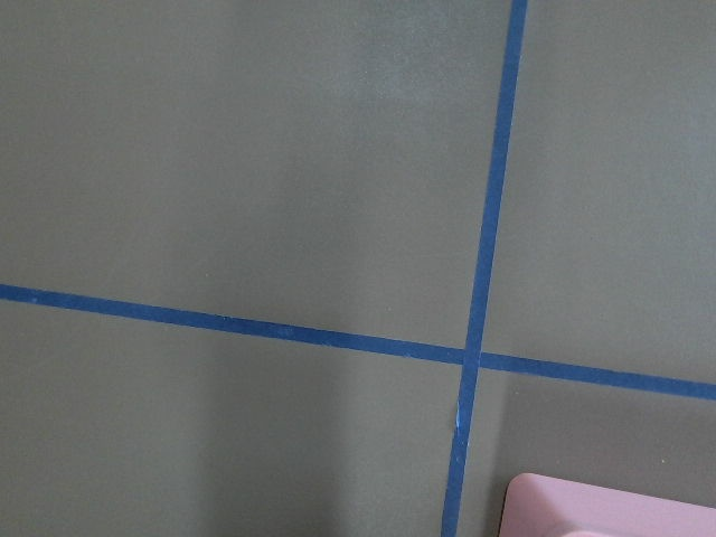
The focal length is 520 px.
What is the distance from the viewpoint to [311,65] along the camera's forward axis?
339 mm

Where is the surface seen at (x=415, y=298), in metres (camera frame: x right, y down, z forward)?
(0.036, 0.020, 0.332)

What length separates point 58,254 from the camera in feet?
1.12

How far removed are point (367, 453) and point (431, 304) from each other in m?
0.10

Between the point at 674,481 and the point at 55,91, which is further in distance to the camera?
the point at 55,91

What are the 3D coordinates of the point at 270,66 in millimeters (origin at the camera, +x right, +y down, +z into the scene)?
(-59, -132, 340)

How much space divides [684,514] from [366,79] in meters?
0.32

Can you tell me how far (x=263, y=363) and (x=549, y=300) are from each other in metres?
0.19

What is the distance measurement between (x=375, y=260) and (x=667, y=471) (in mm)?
226

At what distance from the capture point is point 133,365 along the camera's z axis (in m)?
0.34

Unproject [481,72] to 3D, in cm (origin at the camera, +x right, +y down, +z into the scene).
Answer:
(7.9, -12.6, 33.5)

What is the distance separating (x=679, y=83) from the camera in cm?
33.0

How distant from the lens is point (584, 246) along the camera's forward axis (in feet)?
1.08

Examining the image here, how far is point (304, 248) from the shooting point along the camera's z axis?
1.100 feet

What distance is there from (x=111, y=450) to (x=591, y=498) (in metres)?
0.29

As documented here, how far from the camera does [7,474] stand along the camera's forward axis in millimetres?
338

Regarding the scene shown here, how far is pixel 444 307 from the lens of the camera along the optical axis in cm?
33.1

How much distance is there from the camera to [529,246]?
330 mm

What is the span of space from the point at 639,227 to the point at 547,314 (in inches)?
3.17
